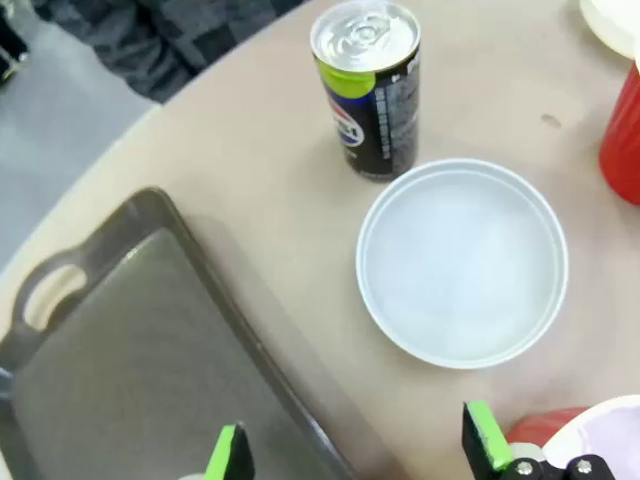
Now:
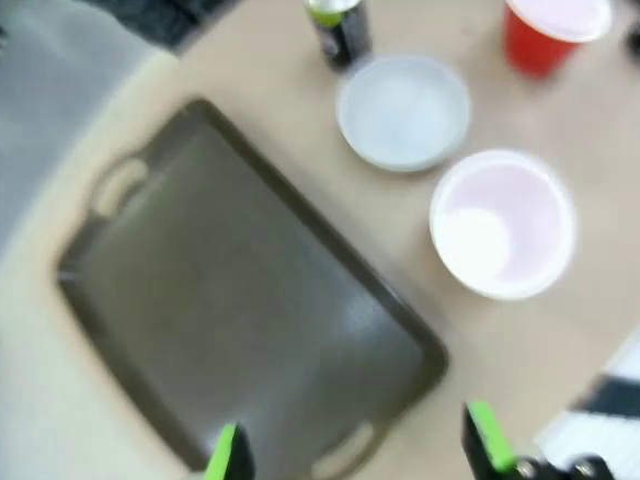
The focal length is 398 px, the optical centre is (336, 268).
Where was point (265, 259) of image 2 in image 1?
hidden
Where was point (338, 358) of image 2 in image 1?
out of view
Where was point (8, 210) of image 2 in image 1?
[0, 243]
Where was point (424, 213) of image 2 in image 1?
hidden
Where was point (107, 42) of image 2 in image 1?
[122, 82]
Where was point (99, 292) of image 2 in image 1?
[27, 422]
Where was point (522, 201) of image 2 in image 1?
[635, 444]
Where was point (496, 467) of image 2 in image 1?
on the gripper
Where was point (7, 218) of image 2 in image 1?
out of view
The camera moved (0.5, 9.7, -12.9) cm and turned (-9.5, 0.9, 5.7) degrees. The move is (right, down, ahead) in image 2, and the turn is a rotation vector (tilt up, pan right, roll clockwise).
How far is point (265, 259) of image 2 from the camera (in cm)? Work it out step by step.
In image 1: hidden, so can't triangulate
Estimated depth ≈ 38.1 cm
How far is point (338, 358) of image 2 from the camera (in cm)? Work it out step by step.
In image 1: out of view, so can't triangulate
Estimated depth ≈ 36.7 cm
